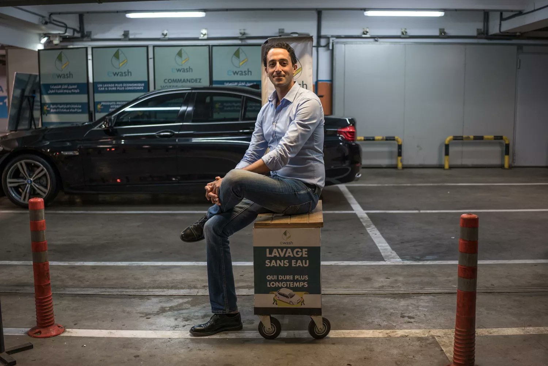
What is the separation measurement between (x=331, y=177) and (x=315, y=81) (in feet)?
17.8

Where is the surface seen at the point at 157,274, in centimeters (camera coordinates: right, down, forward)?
(-99, 78, 470)

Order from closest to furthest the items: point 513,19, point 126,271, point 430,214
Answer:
point 126,271 → point 430,214 → point 513,19

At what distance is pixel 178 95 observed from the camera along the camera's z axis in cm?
750

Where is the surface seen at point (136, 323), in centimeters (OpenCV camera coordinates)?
(-90, 92, 362)

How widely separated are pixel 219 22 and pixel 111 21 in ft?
8.01

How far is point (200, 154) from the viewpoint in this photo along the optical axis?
24.1 ft

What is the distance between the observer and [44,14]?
37.6 ft

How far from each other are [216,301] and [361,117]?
9338mm

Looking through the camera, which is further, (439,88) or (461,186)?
(439,88)

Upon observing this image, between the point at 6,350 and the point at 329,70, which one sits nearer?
the point at 6,350

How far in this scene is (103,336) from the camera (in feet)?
11.2

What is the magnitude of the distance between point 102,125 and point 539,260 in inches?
219

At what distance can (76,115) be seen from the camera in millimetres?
12586

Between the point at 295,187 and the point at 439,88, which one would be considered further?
the point at 439,88

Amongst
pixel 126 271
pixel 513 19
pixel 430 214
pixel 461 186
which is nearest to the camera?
pixel 126 271

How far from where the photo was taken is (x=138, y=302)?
403 centimetres

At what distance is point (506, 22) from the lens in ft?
38.0

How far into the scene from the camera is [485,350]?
10.5 feet

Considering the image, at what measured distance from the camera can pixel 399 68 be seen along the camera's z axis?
12070 mm

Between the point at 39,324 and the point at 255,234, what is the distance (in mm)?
1517

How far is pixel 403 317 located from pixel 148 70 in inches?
390

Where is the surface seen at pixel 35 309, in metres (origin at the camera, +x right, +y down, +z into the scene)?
(-1.68, 0.89, 3.87)
